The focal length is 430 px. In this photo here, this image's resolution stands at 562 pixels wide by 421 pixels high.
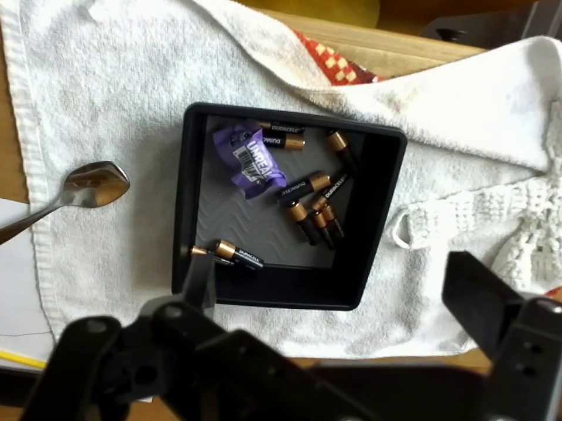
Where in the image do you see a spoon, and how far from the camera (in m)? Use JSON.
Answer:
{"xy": [78, 190], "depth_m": 0.355}

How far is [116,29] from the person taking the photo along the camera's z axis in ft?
1.031

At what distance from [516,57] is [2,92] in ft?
1.361

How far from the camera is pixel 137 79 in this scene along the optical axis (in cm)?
33.5

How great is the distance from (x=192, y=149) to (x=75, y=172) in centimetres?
10.8

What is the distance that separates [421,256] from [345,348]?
0.134 metres

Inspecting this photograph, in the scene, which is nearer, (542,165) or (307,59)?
(307,59)

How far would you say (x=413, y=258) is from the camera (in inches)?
17.36

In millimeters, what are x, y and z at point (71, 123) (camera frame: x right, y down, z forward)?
(-172, -71, 341)

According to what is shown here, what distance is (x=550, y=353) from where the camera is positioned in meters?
0.094

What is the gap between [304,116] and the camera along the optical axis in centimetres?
31.7

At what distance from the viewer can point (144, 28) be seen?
320 millimetres

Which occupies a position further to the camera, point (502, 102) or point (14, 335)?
point (14, 335)

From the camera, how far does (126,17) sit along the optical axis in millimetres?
313

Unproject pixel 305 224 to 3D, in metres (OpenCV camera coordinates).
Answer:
(0.022, 0.013, 0.390)

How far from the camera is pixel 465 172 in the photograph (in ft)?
1.338

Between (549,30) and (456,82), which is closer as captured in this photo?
(456,82)

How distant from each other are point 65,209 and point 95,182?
0.156ft
